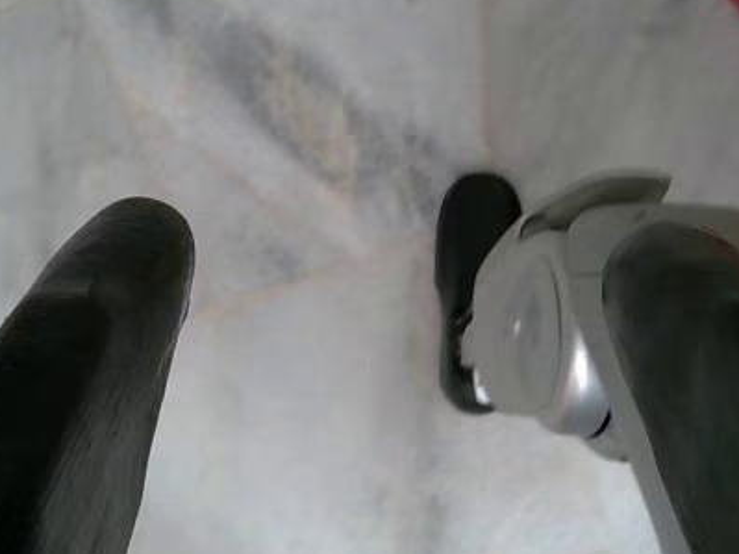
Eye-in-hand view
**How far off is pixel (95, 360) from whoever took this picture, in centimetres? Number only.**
6.8

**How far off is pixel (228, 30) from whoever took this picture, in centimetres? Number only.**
62.3

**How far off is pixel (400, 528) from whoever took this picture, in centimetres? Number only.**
66.7

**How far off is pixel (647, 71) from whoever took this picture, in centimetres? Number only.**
61.0

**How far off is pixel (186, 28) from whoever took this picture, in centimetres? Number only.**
62.5

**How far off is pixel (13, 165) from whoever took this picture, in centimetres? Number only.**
65.2

